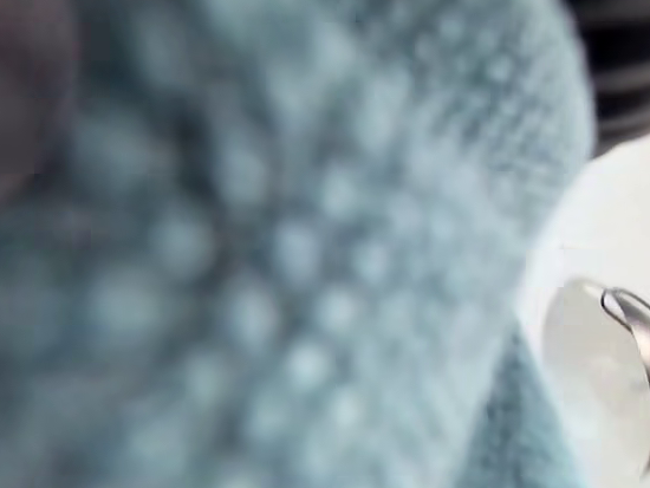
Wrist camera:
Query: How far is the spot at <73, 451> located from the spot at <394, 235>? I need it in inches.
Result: Approximately 1.3 inches
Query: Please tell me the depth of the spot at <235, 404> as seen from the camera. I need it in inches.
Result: Approximately 1.3 inches
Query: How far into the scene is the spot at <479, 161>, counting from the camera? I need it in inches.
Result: Approximately 1.8 inches
